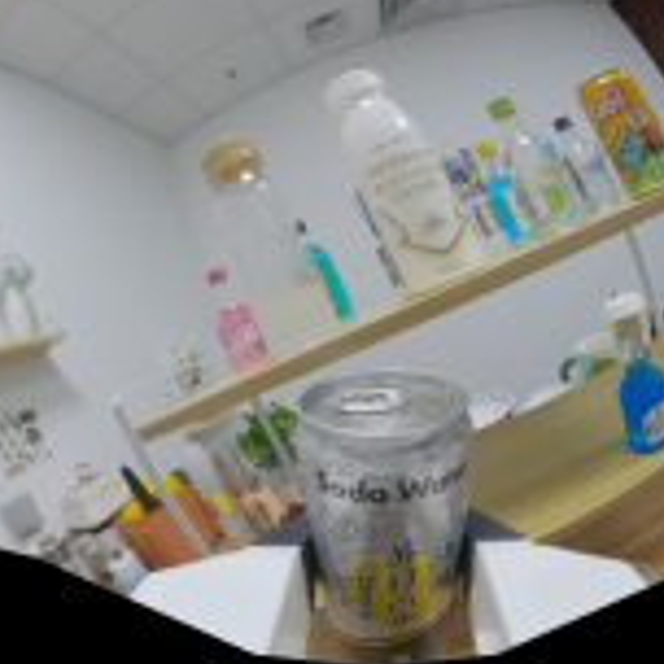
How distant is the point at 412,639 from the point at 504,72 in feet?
8.407

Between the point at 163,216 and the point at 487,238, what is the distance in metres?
1.753

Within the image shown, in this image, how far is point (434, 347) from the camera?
200.9 cm

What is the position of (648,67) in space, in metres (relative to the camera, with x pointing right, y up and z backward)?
(2.248, 1.985, -1.465)

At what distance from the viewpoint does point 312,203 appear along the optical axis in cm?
204.3

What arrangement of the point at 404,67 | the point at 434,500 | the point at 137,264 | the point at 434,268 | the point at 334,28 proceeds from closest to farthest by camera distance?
the point at 434,500
the point at 434,268
the point at 137,264
the point at 334,28
the point at 404,67

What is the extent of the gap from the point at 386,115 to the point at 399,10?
2.274 m

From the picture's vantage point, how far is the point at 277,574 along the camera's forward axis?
80mm

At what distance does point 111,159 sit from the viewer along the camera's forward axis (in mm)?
1487

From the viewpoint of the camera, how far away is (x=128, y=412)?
3.738 feet

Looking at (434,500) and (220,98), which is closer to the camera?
(434,500)

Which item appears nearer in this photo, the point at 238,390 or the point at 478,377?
the point at 238,390

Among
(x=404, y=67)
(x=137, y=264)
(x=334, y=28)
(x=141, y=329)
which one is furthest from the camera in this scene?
(x=404, y=67)

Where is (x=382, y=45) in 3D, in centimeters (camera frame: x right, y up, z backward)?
(25.4, 177.9, -186.2)

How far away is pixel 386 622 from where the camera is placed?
0.295 ft

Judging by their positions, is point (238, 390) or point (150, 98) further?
point (150, 98)

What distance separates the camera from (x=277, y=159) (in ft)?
6.736

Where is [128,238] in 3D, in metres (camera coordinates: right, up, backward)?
(-0.921, 0.409, -1.500)

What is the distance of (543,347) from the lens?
6.211 ft

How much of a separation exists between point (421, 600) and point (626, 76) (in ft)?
1.051

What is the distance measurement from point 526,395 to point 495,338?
0.386m

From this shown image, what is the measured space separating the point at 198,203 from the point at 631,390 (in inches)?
93.52

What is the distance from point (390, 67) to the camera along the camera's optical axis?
73.64 inches
